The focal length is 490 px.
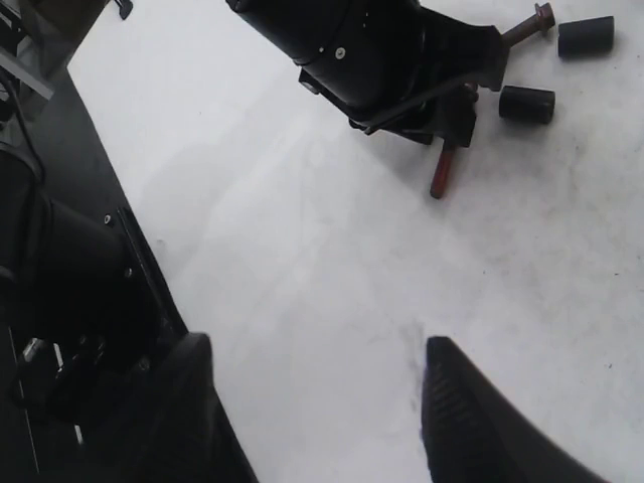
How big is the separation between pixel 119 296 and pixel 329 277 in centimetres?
19.0

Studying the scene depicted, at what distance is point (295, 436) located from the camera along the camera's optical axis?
0.333m

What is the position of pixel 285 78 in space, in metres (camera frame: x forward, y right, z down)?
(0.437, -0.036, -0.124)

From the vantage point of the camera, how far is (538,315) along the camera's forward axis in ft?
0.920

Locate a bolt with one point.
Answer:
[443, 171]

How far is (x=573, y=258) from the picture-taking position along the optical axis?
280 mm

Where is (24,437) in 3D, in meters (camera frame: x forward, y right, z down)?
(0.445, -0.270, 0.194)

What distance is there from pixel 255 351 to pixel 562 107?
10.46 inches

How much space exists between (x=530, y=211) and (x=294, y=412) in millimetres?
201

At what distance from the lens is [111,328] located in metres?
0.414

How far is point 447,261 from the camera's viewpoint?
0.315 metres

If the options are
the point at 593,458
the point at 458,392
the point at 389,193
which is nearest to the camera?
the point at 458,392

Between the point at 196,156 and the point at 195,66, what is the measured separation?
103 millimetres

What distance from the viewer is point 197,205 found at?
444mm

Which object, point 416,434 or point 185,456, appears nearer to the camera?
point 185,456

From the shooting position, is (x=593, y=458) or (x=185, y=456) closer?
(x=185, y=456)

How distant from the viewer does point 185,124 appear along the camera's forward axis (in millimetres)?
484

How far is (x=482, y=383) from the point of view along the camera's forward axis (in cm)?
9.8
